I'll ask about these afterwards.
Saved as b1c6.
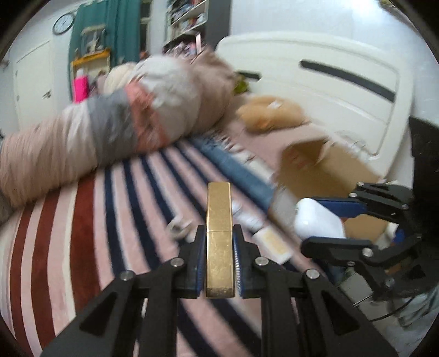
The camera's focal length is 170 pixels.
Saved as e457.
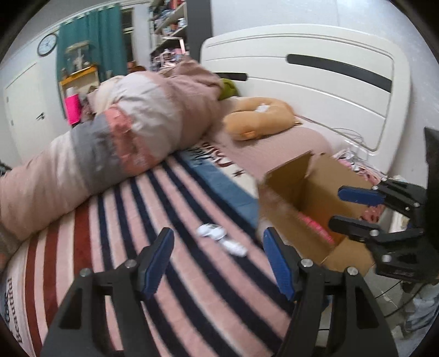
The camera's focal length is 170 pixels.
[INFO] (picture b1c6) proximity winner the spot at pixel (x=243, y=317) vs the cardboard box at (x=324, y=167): the spot at pixel (x=243, y=317)
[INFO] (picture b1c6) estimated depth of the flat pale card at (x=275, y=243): 310 mm
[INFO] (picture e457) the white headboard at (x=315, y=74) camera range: 535 mm
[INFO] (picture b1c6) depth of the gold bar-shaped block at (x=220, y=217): 119 mm
